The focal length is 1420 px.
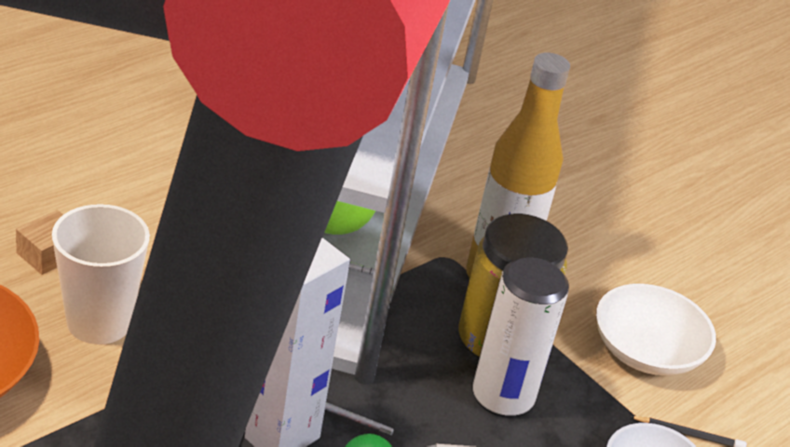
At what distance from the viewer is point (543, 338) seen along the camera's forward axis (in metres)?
1.112

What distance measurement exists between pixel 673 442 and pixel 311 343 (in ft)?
1.075

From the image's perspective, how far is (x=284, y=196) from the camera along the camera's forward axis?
63.7cm

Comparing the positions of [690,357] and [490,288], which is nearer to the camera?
[490,288]

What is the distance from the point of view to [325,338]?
1.038 meters

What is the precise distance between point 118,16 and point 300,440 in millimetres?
557

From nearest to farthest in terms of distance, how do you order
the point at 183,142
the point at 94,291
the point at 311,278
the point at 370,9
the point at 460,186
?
1. the point at 370,9
2. the point at 183,142
3. the point at 311,278
4. the point at 94,291
5. the point at 460,186

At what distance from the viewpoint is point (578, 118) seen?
1527mm

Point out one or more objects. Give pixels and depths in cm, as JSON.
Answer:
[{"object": "cup", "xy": [100, 286], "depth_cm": 111.1}, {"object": "bowl", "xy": [655, 329], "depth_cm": 127.4}]

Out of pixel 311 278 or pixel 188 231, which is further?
pixel 311 278

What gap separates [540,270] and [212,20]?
1.922ft

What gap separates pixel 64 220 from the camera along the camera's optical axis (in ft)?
3.715

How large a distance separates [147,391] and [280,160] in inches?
7.02

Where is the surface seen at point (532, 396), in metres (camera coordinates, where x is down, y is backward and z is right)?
(0.141, -1.160, 0.112)

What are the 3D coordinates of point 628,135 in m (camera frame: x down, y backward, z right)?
(-0.094, -1.516, 0.250)

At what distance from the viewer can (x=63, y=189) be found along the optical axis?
1.308 m

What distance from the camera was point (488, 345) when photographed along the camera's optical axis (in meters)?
1.137

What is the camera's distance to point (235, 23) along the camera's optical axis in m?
0.564
